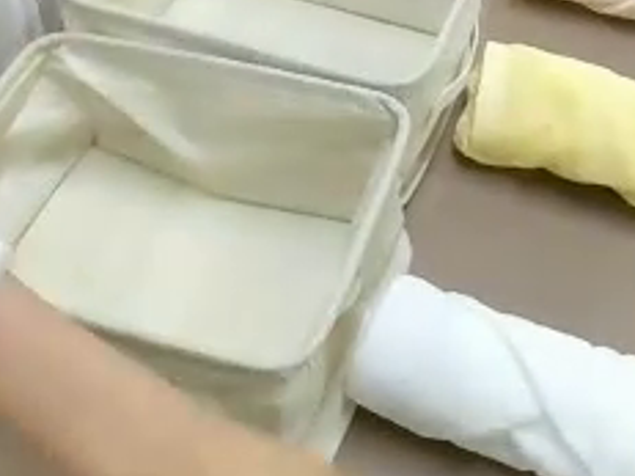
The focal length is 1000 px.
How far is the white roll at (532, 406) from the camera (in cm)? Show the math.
Real span ≈ 8.3 cm
Endpoints: (510, 462), (562, 335)
Apparent span = √((562 − 510)² + (462 − 335)²) = 137 px
Depth = focal length × real span / apparent span = 1000 × 8.3 / 137 = 60.6 cm
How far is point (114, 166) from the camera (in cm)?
73.5
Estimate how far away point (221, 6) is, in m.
0.847
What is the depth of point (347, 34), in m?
0.836
